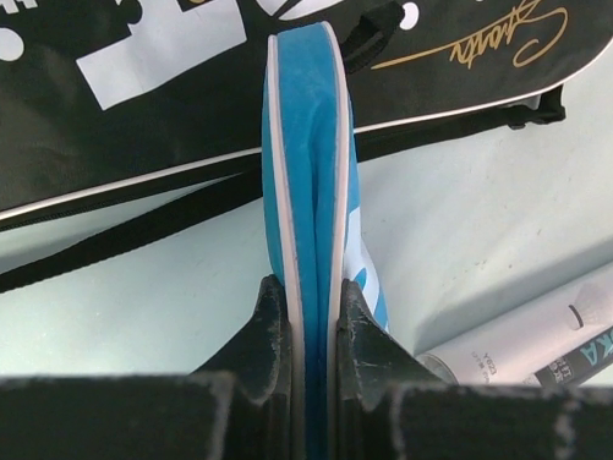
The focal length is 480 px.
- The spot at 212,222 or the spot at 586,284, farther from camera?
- the spot at 586,284
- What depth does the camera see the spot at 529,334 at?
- ~0.464 meters
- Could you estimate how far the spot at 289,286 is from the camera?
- ~0.111 meters
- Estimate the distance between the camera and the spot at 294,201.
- ~0.116 meters
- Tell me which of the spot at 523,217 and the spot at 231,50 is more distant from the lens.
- the spot at 523,217
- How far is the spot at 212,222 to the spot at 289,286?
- ~0.200 meters
